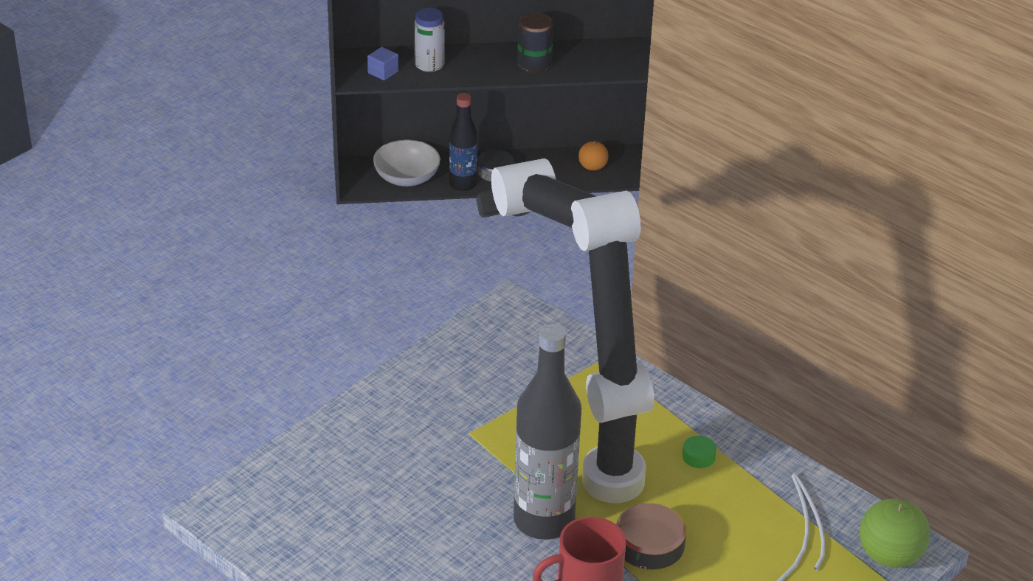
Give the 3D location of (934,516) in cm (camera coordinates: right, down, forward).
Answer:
(60.6, 32.8, 296.6)

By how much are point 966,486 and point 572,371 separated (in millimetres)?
606

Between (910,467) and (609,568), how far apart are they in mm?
741

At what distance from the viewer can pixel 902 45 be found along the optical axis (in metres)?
2.594

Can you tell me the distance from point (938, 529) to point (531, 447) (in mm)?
841

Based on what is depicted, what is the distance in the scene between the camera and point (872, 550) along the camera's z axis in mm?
2442

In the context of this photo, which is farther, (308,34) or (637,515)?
(308,34)

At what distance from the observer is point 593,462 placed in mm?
2547

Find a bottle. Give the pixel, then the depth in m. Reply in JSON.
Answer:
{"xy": [547, 444], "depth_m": 2.389}

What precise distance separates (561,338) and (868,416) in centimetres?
79.9

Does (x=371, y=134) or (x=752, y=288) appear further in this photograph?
(x=371, y=134)

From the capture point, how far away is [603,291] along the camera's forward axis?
2404 millimetres

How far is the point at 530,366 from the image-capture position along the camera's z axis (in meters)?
2.737

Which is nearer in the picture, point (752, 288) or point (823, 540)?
point (823, 540)

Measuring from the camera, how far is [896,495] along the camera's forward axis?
300.1cm

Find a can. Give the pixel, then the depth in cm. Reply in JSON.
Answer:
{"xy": [652, 535], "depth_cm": 245.3}

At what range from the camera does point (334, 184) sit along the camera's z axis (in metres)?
4.546

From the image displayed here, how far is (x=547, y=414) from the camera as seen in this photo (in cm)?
236.9

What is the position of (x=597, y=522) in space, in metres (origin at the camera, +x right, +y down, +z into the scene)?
(0.096, 0.275, 2.423)
